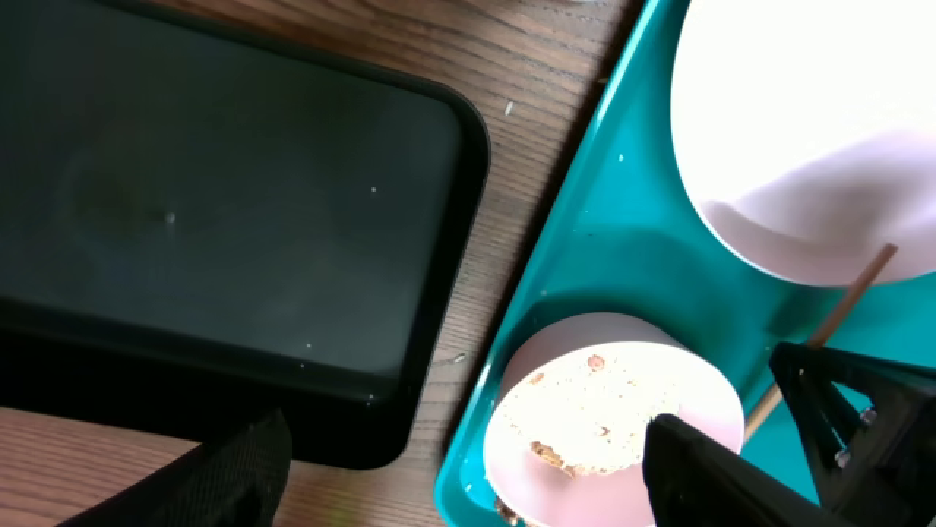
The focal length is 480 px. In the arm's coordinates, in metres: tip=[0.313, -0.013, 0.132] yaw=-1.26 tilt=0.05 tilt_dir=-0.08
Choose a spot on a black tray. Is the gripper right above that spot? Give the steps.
Black tray: pixel (244, 173)
Going straight down, the gripper lands at: (462, 229)
Offset right in the picture ≈ -0.096 m
Offset up in the picture ≈ 0.020 m
Picture right, in the arm's axes = (cos(yaw), sin(yaw)) = (cos(-1.26), sin(-1.26)) = (0.306, -0.952)
Picture up, in the arm's axes = (-sin(yaw), cos(yaw)) = (0.952, 0.306)
Move = offset right × picture right + offset up × picture up = -0.096 × (0.306, -0.952) + 0.020 × (0.952, 0.306) = (-0.010, 0.098) m
Target = tip + move = (0.313, -0.013) + (-0.010, 0.098) = (0.303, 0.085) m
Distance to move = √((-0.010)² + 0.098²) = 0.099 m
Lined up (within 0.02 m)? 0.099 ≥ 0.02, so no
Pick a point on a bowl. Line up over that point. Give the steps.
Bowl: pixel (557, 499)
Going straight down, the gripper lands at: (462, 229)
Offset right in the picture ≈ 0.052 m
Offset up in the picture ≈ -0.145 m
Picture right, in the arm's axes = (cos(yaw), sin(yaw)) = (cos(-1.26), sin(-1.26)) = (0.306, -0.952)
Picture up, in the arm's axes = (-sin(yaw), cos(yaw)) = (0.952, 0.306)
Move = offset right × picture right + offset up × picture up = 0.052 × (0.306, -0.952) + (-0.145) × (0.952, 0.306) = (-0.122, -0.094) m
Target = tip + move = (0.313, -0.013) + (-0.122, -0.094) = (0.191, -0.107) m
Distance to move = √((-0.122)² + (-0.094)²) = 0.154 m
Lined up already (within 0.02 m)? 0.154 ≥ 0.02, so no
